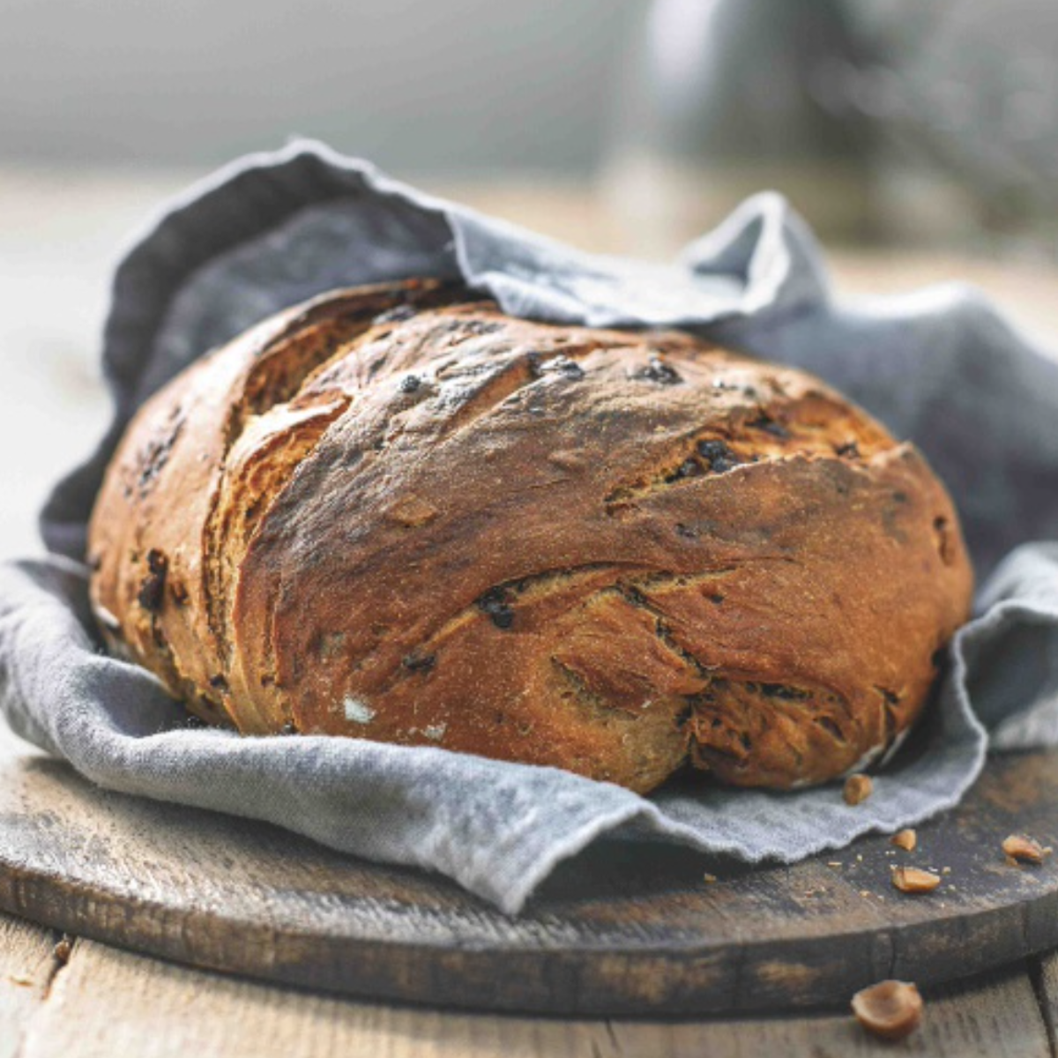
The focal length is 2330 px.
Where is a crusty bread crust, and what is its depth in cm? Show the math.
Pixel: (528, 547)
Edges: (102, 496), (966, 598)
Apparent span = √((966 − 102)² + (598 − 496)²) = 870 px
Actual span ≈ 20.8 cm
Depth = focal length × actual span ÷ apparent span = 2330 × 20.8 ÷ 870 = 55.7 cm
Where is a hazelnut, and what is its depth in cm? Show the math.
Pixel: (889, 1009)
Edges: (853, 1007), (921, 1010)
Apparent span = √((921 − 853)² + (1010 − 1007)²) = 68 px
Actual span ≈ 1.4 cm
Depth = focal length × actual span ÷ apparent span = 2330 × 1.4 ÷ 68 = 48.0 cm
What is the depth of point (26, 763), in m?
0.582
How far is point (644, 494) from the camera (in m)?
0.551
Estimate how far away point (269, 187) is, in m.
0.666
